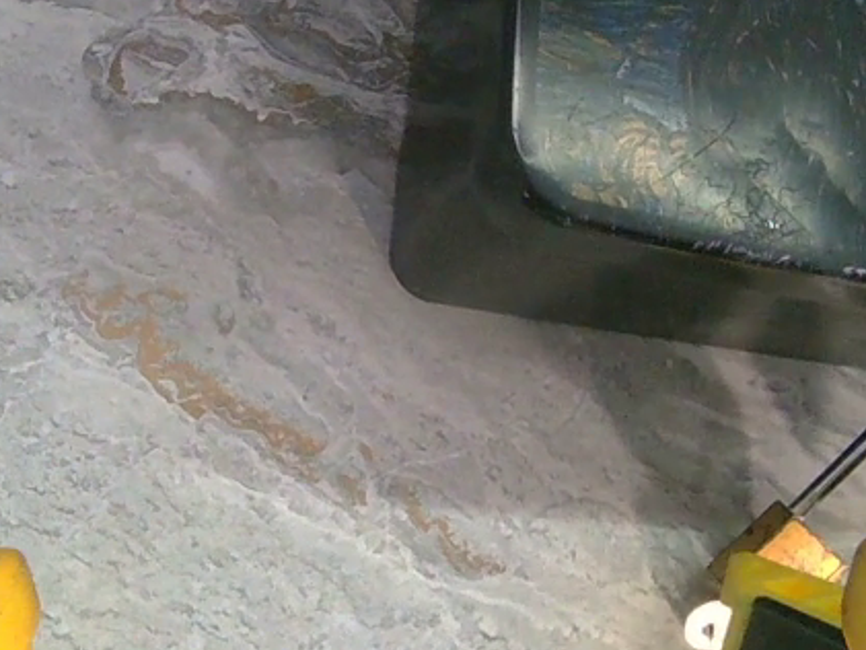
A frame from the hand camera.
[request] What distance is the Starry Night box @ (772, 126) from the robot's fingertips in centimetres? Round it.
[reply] Estimated at 10 cm.
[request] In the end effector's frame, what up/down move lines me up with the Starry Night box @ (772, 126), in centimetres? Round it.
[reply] It's 4 cm up.
